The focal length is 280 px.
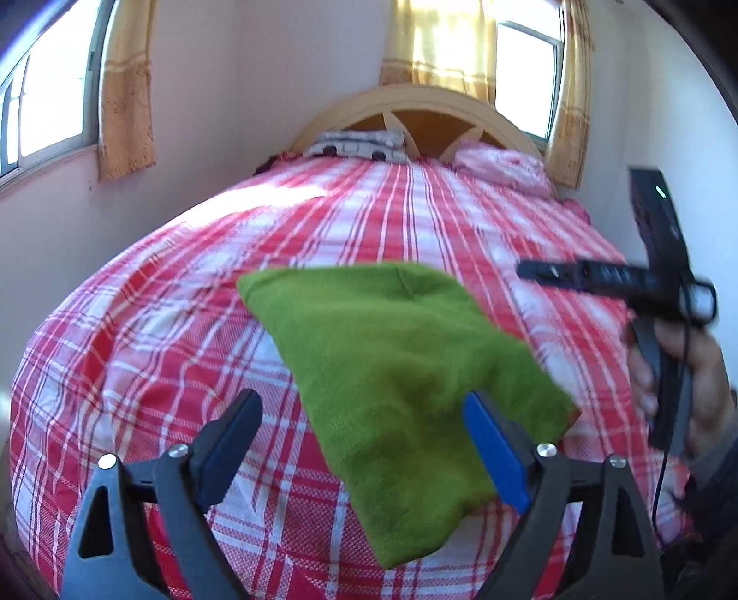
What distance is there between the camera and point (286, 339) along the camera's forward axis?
21.7cm

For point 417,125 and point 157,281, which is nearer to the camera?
point 157,281

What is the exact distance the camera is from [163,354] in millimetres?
252

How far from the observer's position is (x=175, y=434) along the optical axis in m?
0.192

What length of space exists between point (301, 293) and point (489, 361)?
6.94 inches

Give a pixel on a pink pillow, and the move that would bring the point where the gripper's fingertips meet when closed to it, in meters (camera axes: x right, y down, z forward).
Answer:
[503,166], offset (0.788, -0.854, 1.125)

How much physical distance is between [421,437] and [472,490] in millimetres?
48

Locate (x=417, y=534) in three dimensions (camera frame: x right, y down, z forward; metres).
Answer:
(0.029, 0.112, 0.110)

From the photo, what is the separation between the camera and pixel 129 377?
0.222 meters

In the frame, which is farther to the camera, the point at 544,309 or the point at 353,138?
the point at 353,138

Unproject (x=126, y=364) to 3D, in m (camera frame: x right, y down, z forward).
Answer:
(-0.262, 0.054, 0.232)

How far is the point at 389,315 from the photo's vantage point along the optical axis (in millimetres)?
234

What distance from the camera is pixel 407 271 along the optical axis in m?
0.314

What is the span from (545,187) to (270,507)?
5.665ft

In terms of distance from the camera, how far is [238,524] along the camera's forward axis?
0.481ft

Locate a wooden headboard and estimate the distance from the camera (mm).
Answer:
(415, 116), 1483 mm

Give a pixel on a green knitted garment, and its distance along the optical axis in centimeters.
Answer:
[392, 360], 19.2 centimeters

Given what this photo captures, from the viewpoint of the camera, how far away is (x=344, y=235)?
49.7 centimetres

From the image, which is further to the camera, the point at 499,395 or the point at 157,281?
the point at 157,281

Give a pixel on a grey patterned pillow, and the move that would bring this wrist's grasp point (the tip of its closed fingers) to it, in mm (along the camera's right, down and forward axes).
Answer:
(360, 143), offset (1, -1011, 1265)

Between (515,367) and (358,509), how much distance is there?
0.159 m

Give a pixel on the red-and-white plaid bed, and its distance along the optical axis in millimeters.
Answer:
[185,323], 291 millimeters
